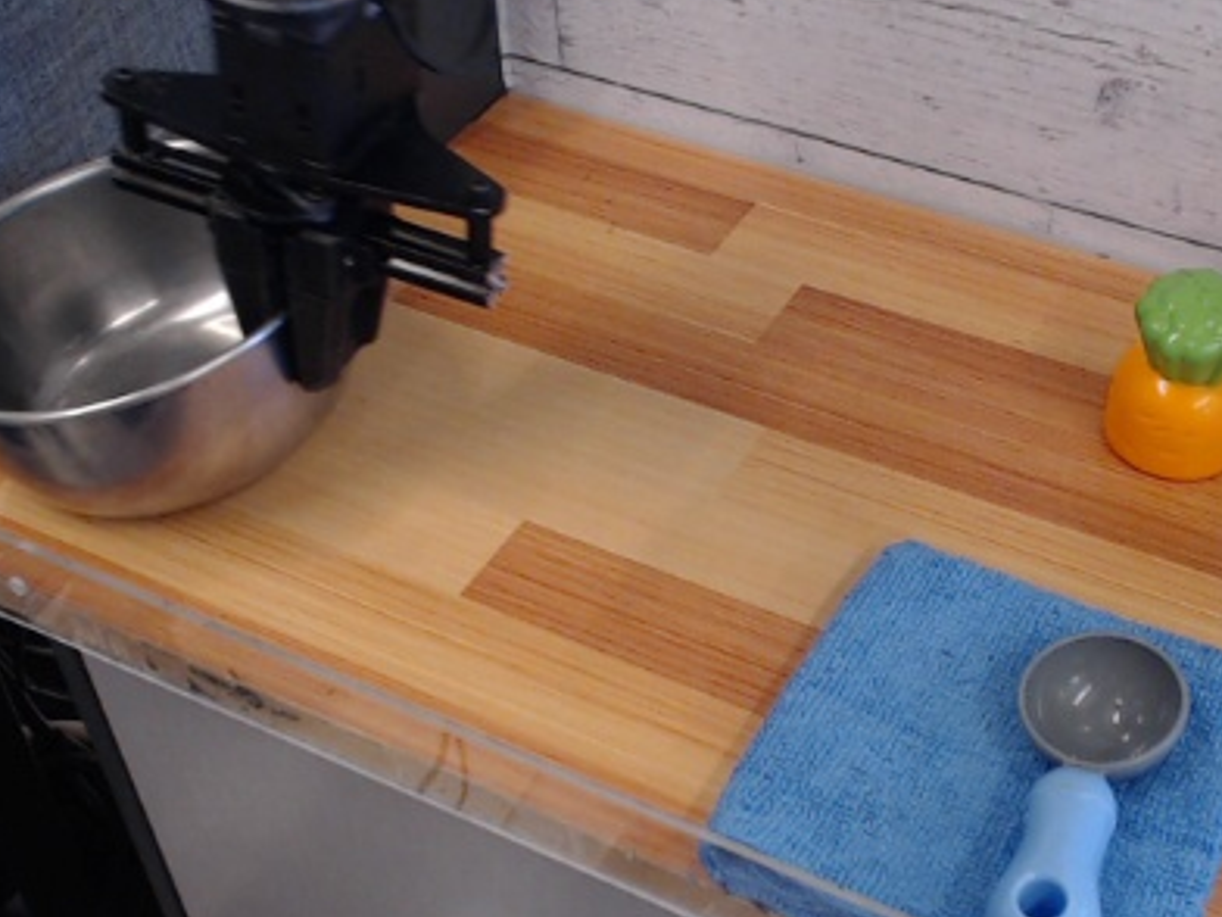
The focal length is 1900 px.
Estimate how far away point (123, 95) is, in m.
0.447
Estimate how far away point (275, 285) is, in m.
0.469
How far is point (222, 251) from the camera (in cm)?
45.6
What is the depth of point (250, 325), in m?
0.471
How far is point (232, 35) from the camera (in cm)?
41.5
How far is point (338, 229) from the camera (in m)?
0.444
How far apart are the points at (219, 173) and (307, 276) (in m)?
0.033
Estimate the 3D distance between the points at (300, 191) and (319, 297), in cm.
2.7
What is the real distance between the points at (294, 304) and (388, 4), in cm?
8.6
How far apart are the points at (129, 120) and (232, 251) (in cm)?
4.0
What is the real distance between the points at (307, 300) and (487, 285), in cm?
4.5
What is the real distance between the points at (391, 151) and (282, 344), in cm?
6.7
